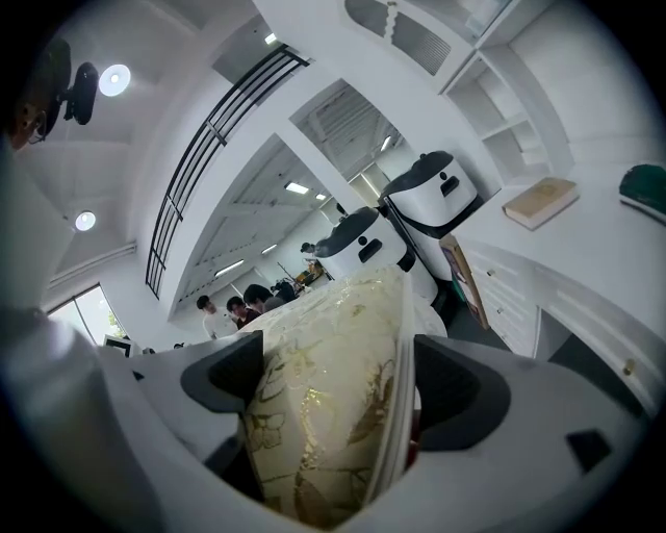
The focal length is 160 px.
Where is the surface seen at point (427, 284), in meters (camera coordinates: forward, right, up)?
(1.047, 0.685, -0.165)

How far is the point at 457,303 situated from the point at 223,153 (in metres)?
3.085

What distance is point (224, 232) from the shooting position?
3.167 metres

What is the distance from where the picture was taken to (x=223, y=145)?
169.5cm

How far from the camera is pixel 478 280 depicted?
588 millimetres

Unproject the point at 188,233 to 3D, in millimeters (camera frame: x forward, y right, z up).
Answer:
(2059, -2440, 480)

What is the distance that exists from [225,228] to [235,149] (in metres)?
2.031

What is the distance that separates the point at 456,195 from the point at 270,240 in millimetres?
6037

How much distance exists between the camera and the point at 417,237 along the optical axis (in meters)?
1.109

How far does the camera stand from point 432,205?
87.0cm

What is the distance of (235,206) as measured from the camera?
2.562 m

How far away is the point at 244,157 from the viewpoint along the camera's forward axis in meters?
1.595

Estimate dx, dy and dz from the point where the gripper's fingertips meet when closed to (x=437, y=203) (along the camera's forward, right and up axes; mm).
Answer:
(747, 663, 425)

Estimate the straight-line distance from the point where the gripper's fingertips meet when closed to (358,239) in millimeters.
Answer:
865

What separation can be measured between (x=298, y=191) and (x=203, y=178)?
2228 mm

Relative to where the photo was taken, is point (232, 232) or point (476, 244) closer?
point (476, 244)

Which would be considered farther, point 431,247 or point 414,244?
point 414,244

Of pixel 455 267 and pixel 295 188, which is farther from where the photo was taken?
pixel 295 188

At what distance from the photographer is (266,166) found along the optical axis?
2.327m

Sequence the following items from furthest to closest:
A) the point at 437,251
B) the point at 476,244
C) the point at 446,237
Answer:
the point at 437,251, the point at 446,237, the point at 476,244

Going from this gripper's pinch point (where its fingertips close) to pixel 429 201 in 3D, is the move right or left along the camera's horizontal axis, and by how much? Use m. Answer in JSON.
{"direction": "right", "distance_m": 0.610}

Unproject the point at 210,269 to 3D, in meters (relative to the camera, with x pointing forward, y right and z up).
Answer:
(3.921, -3.626, -0.203)

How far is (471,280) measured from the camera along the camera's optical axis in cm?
65.4

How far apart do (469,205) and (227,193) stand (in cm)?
266.7

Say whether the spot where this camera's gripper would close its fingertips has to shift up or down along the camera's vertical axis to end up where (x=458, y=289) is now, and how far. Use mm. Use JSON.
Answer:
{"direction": "down", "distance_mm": 138}

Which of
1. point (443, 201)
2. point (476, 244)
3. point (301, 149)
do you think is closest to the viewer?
point (476, 244)

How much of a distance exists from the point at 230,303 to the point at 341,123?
12.290ft
